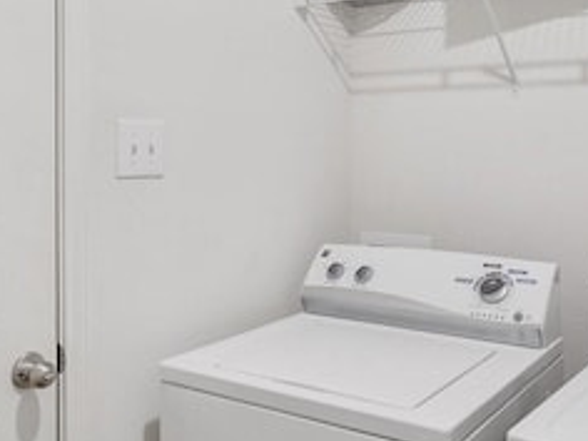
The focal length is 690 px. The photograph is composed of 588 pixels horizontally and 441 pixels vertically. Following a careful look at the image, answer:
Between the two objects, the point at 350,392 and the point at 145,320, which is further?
the point at 145,320

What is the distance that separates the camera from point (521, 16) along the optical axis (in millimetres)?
1958

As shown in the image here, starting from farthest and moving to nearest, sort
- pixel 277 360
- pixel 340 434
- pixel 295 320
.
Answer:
pixel 295 320
pixel 277 360
pixel 340 434

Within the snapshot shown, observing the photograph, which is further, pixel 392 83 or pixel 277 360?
pixel 392 83

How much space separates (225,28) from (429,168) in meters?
0.79

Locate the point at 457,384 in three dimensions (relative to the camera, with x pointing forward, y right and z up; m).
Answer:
(1.40, 0.33, -0.32)

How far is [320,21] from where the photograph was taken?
2.16m

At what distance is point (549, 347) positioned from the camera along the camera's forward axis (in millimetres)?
1626

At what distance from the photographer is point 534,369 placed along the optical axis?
5.02 feet

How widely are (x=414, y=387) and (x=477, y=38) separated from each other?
45.3 inches

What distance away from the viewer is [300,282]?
2165 millimetres

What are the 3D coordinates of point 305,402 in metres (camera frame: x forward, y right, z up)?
(1.37, 0.03, -0.34)

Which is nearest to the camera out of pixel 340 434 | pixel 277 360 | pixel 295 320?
pixel 340 434

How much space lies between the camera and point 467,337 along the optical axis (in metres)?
1.71

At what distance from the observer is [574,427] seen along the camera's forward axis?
3.83 ft

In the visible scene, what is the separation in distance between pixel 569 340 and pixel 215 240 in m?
1.03

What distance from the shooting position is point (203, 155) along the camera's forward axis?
1.79 m

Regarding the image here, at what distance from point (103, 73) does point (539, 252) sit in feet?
4.26

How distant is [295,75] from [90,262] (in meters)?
0.87

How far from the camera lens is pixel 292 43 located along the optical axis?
205 cm

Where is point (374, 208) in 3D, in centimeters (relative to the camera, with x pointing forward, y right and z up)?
(232, 28, 5)

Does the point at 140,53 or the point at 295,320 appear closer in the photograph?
the point at 140,53

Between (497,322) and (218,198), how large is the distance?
771 millimetres
